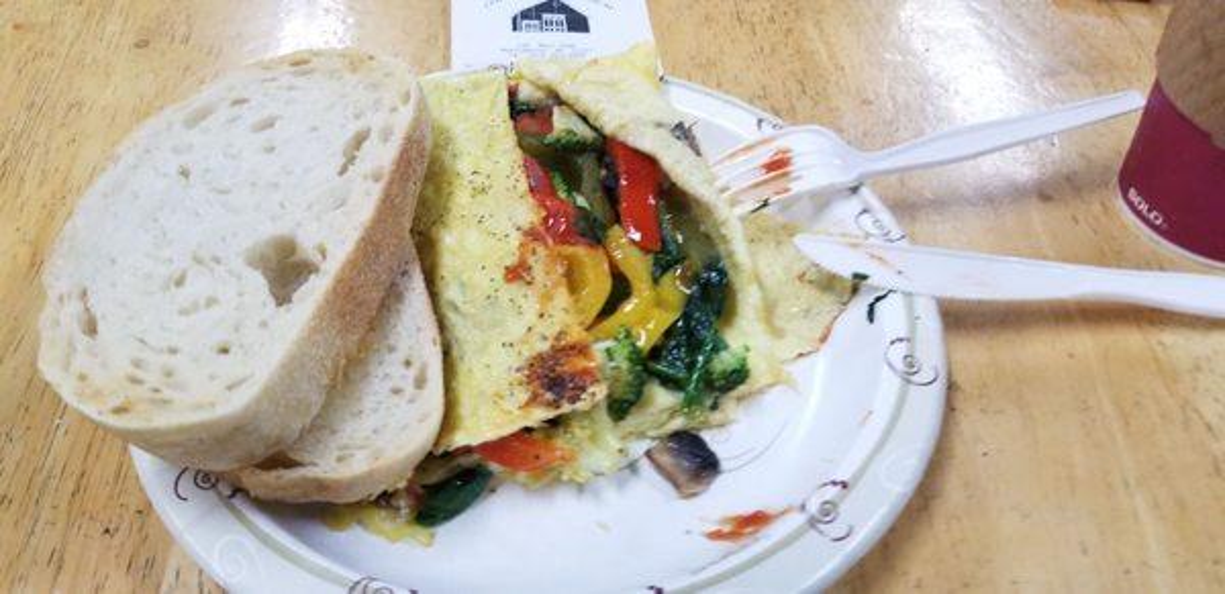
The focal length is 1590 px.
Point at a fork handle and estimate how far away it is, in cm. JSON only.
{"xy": [995, 135], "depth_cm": 52.7}
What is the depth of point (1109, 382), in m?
0.500
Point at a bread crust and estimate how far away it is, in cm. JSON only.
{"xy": [309, 341], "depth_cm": 44.2}
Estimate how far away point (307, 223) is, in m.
0.475
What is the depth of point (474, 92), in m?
0.544
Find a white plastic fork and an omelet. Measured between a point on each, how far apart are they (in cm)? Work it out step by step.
White plastic fork: at (852, 168), depth ≈ 52.7 cm
Omelet: at (591, 270), depth ≈ 49.6 cm
Offset across the image ≈ 9.3 cm
Depth offset = 52.7 − 49.6 = 3.1 cm
Total distance = √(offset across the image² + depth offset²) = √(9.3² + 3.1²) = 9.8 cm
